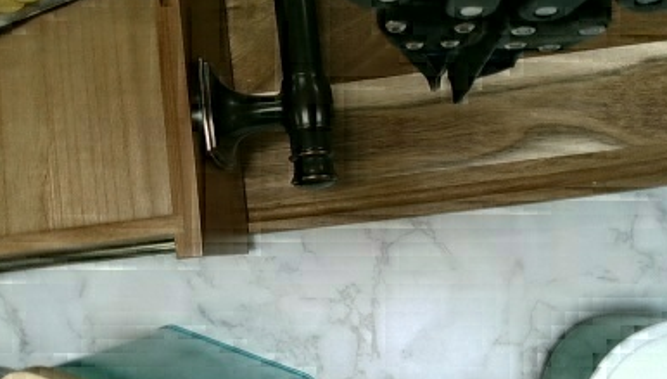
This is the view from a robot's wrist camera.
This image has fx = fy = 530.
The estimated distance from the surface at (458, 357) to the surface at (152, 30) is 28 cm.
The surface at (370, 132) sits 33 cm from the camera.
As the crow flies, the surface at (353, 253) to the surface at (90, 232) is 15 cm.
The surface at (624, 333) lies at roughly 26 cm from the camera.
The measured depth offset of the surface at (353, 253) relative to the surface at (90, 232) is 9 cm.
